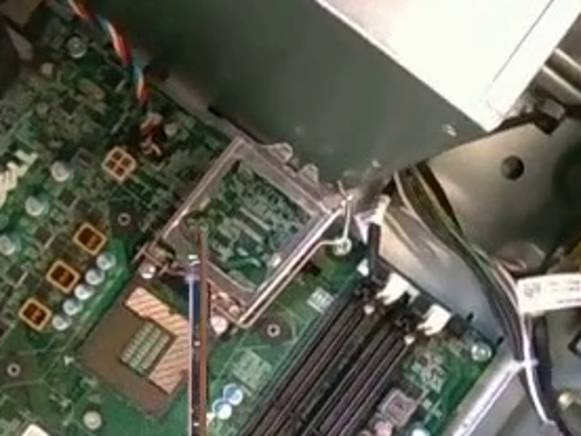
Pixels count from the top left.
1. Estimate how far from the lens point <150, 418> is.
32.5 centimetres
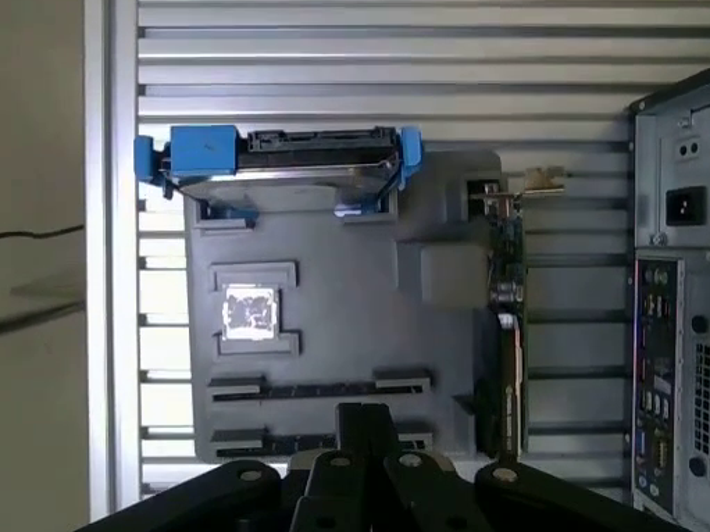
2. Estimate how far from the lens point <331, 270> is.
37.0 centimetres
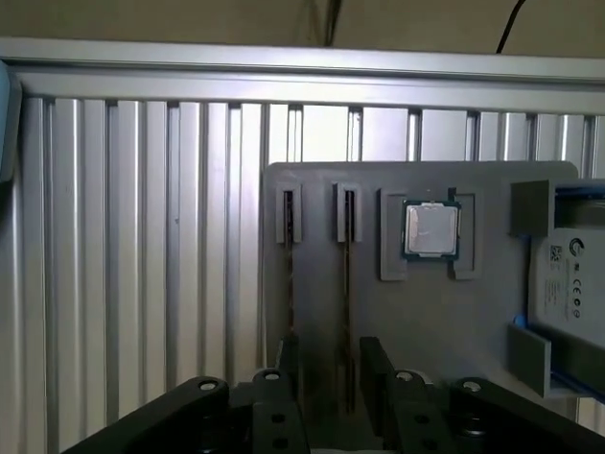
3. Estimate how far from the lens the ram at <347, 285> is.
23.9 centimetres
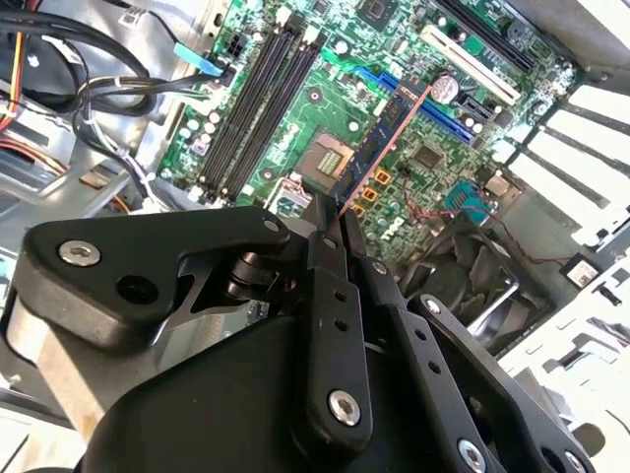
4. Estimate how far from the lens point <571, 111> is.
28.7 centimetres
